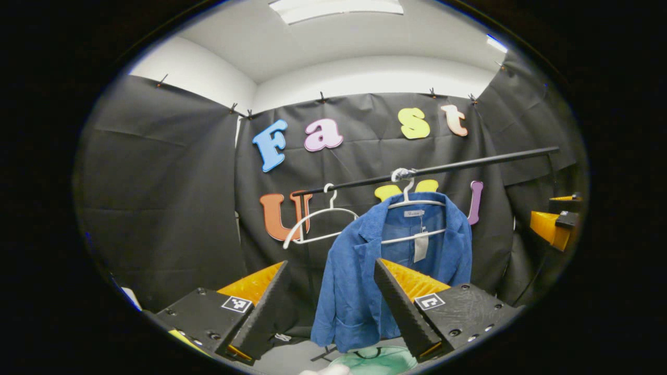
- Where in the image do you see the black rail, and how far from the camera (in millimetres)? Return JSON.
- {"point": [469, 164], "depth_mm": 248}
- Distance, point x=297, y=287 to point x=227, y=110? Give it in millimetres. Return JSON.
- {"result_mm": 1344}
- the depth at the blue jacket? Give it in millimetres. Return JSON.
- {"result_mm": 327}
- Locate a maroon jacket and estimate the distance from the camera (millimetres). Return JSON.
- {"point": null, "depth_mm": null}
